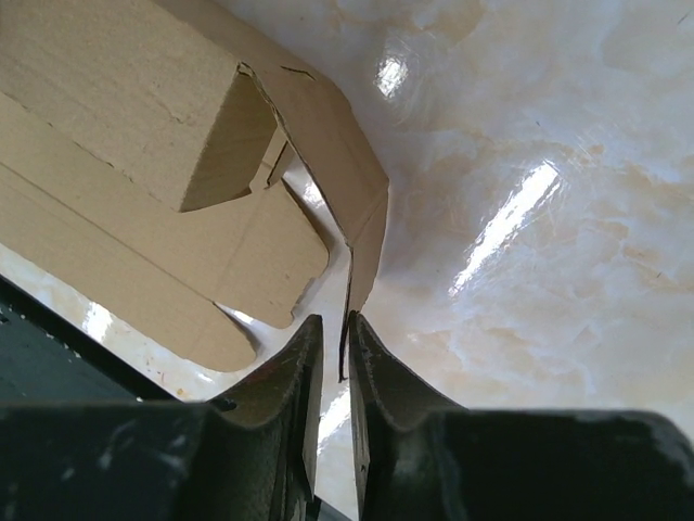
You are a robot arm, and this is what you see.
L/R offset to the box located at (90, 70) from the tips, in inches? Use a full sentence. -> Laterally, the box located at (90, 70) lies away from the gripper tips by 2.8 inches left.
At what distance from the camera does the box located at (90, 70) appear, in inches? Use a full sentence. -> The depth at the box located at (90, 70) is 4.8 inches.
